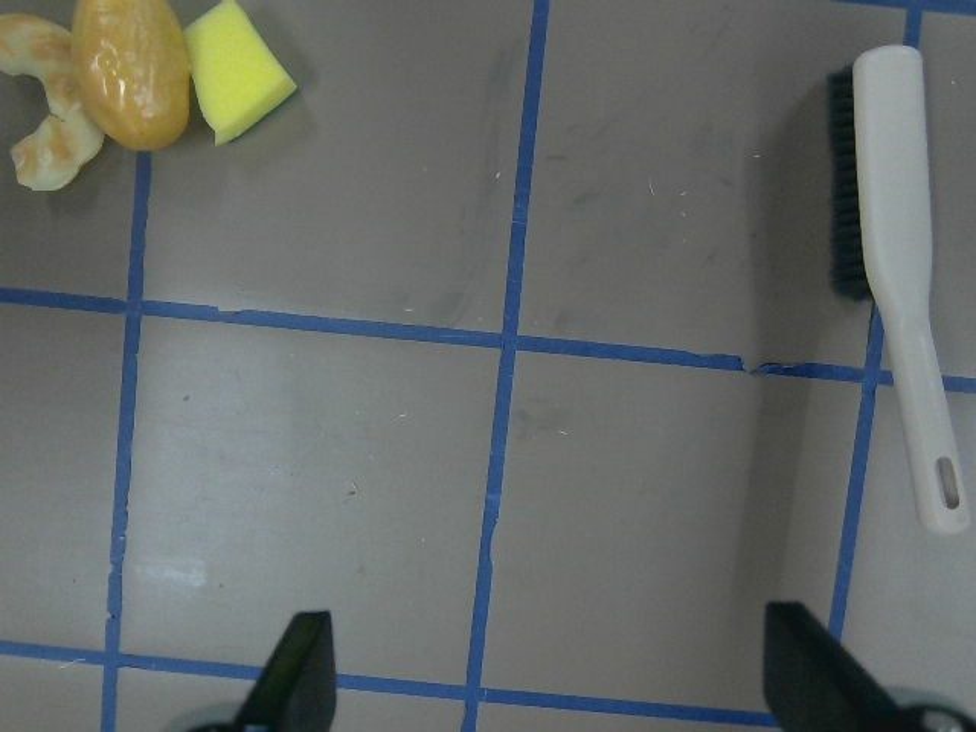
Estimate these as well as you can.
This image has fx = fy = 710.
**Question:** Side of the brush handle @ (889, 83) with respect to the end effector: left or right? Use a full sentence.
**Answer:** Relative to my fingers, the brush handle @ (889, 83) is on my right.

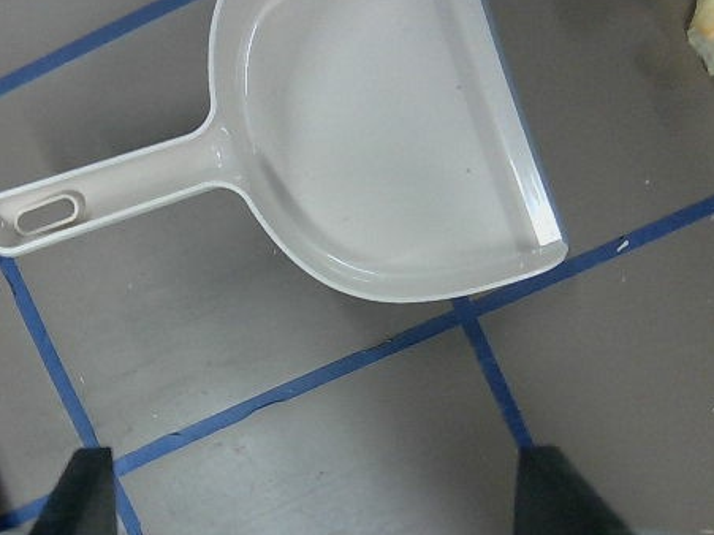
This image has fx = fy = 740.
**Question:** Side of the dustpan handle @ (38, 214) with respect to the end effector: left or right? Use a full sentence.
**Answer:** Relative to my fingers, the dustpan handle @ (38, 214) is on my left.

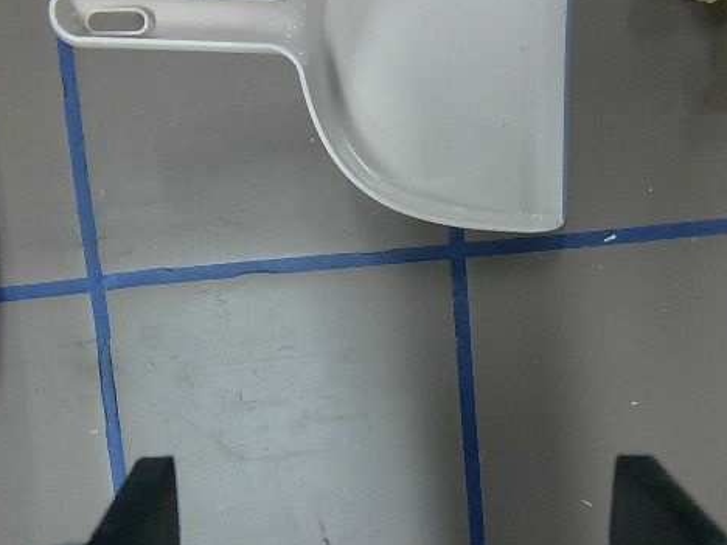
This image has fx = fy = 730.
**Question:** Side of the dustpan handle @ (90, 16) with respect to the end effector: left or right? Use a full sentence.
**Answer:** Relative to my fingers, the dustpan handle @ (90, 16) is on my left.

